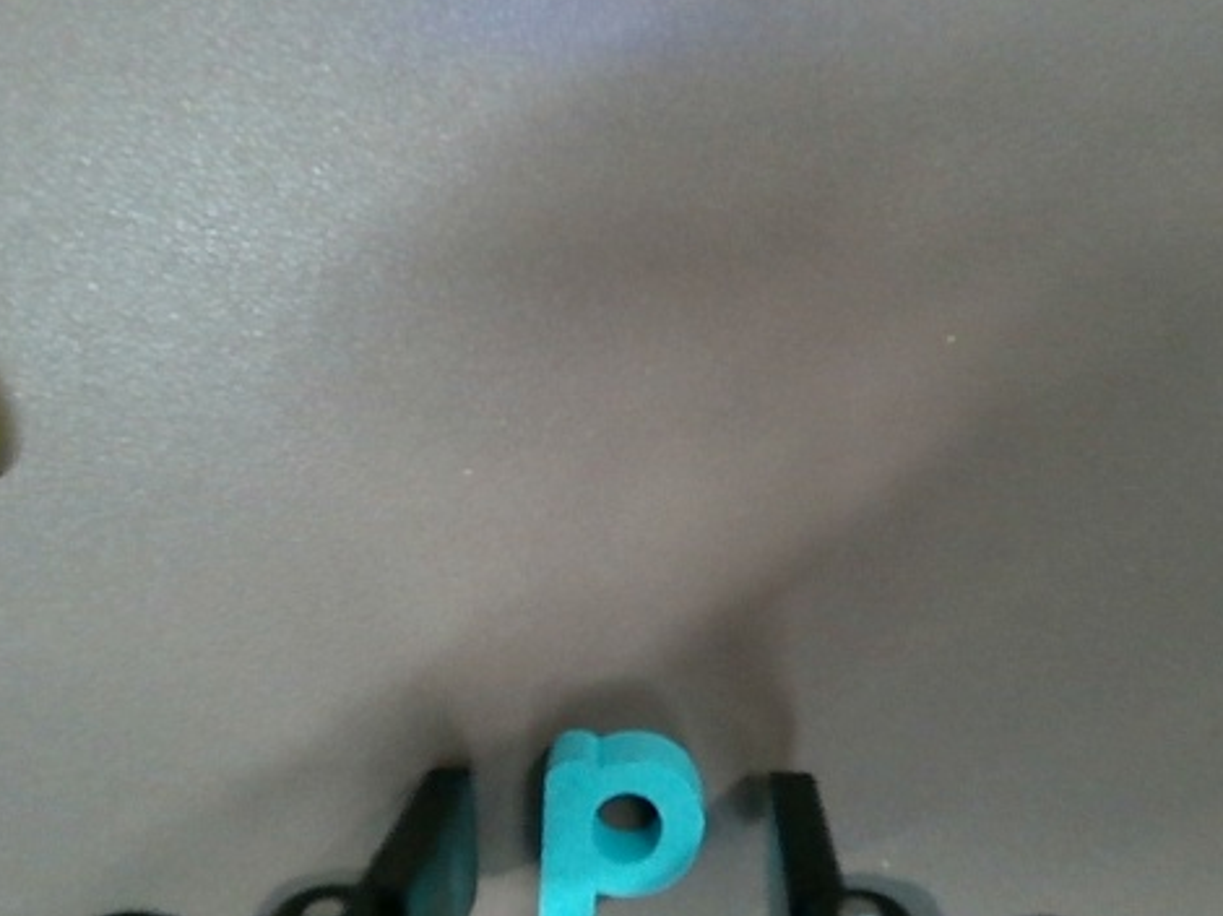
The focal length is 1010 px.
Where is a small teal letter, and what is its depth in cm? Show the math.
Pixel: (591, 860)
Edges: (542, 834), (701, 840)
Span in pixels = √((701 − 542)² + (840 − 834)²) = 159 px
Actual span ≈ 2.4 cm
Depth = focal length × actual span / span in pixels = 1010 × 2.4 / 159 = 15.2 cm
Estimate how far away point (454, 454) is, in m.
0.14
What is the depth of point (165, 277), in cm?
13.5
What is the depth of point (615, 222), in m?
0.14
